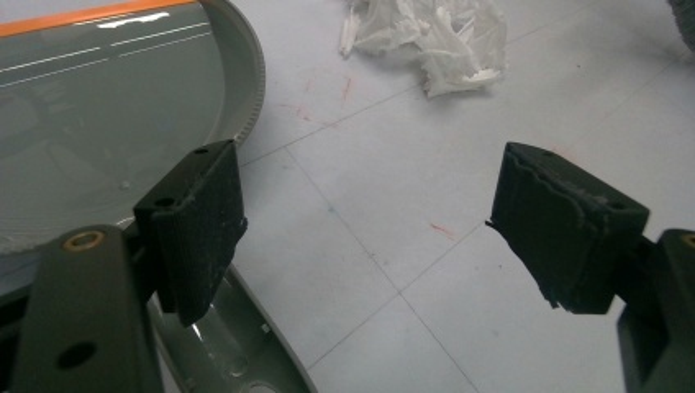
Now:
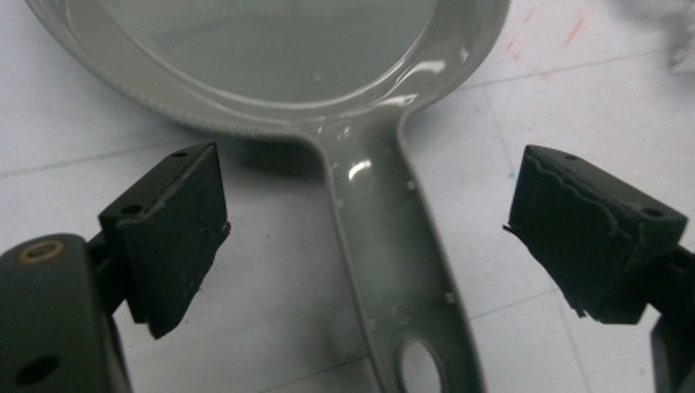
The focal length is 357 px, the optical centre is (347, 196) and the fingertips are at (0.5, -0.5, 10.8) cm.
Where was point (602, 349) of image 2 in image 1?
[457, 327]
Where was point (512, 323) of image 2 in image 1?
[372, 336]
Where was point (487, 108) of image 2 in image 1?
[293, 163]
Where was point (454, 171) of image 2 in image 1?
[278, 222]
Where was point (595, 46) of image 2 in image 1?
[367, 95]
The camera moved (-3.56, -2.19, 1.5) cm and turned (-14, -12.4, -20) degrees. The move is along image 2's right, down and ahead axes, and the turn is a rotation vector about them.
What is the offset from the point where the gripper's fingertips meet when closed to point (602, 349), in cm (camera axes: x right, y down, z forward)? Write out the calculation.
Same point in image 1: (457, 327)
Lens distortion: small
With the camera's turn undone = (457, 327) rotated by (14, 12.4, 20) degrees = (497, 285)
Parallax in x = 497 − 602 = -105 px
Pixels from centre = 497 − 347 = 150 px
Depth = (focal length × move right − pixels from centre × move ahead) ÷ parallax = (357 × (-3.56) − 150 × 1.5) ÷ (-105) = (-1270.92 − 225) ÷ (-105) = -1495.92 ÷ (-105) = 14.2 cm
Right of the camera = (x − centre x) × depth ÷ focal length = (602 − 347) × 14.2 ÷ 357 = 10.1 cm
Down from the camera = (y − centre y) × depth ÷ focal length = (349 − 196) × 14.2 ÷ 357 = 6.1 cm
Offset = (right, down, depth) − fingertips = (10.1, 6.1, 14.2) − (0.5, -0.5, 10.8) = (9.6, 6.6, 3.4) cm
If I closed now, would that point be between the fingertips? no
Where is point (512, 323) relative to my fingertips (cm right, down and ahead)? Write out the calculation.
Same point in image 1: (372, 336)
Lens distortion: small
With the camera's turn undone = (372, 336) rotated by (14, 12.4, 20) degrees = (413, 259)
Parallax in x = 413 − 512 = -99 px
Pixels from centre = 413 − 347 = 66 px
Depth = (focal length × move right − pixels from centre × move ahead) ÷ parallax = (357 × (-3.56) − 66 × 1.5) ÷ (-99) = (-1270.92 − 99) ÷ (-99) = -1369.92 ÷ (-99) = 13.8 cm
Right of the camera = (x − centre x) × depth ÷ focal length = (512 − 347) × 13.8 ÷ 357 = 6.4 cm
Down from the camera = (y − centre y) × depth ÷ focal length = (323 − 196) × 13.8 ÷ 357 = 4.9 cm
Offset = (right, down, depth) − fingertips = (6.4, 4.9, 13.8) − (0.5, -0.5, 10.8) = (5.9, 5.4, 3.0) cm
If I closed now, would that point be between the fingertips? no
